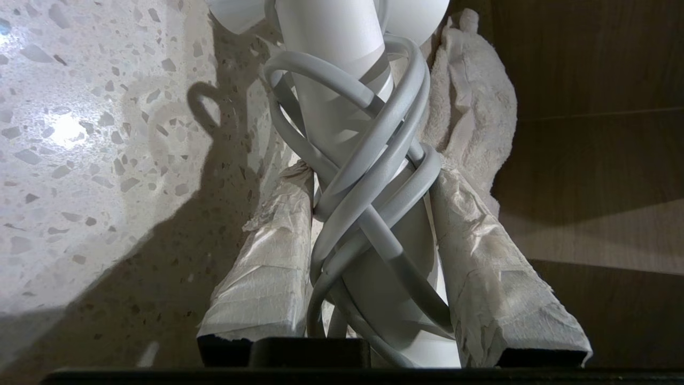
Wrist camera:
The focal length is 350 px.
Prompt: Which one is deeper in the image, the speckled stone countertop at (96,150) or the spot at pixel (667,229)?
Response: the spot at pixel (667,229)

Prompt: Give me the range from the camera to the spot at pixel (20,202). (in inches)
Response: 3.5 in

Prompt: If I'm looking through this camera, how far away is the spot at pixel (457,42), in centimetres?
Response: 35.6 cm

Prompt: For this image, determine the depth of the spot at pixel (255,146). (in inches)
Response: 6.3 in

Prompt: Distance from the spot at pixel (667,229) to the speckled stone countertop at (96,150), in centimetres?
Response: 47.2 cm

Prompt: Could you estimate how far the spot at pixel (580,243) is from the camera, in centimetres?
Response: 36.4 cm

